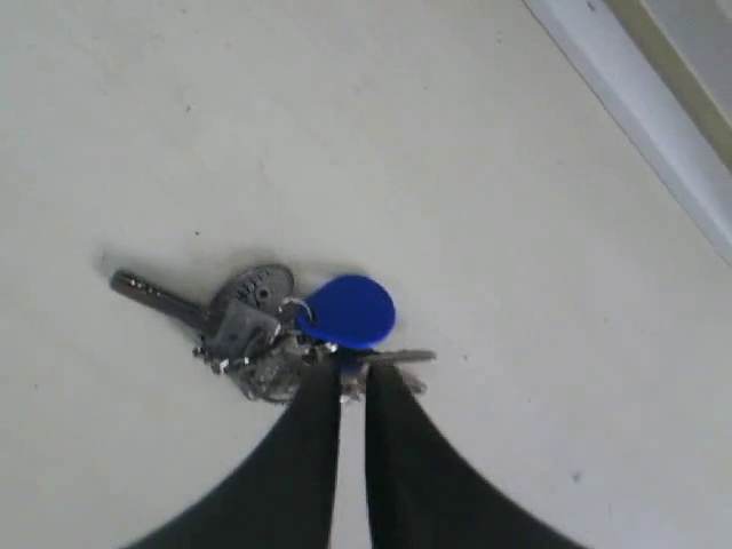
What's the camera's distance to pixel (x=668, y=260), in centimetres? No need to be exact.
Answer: 26
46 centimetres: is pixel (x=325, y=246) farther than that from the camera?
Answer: no
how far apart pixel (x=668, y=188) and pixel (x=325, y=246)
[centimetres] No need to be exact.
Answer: 16
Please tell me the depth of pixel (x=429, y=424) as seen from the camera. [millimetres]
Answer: 90
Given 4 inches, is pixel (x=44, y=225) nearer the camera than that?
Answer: no
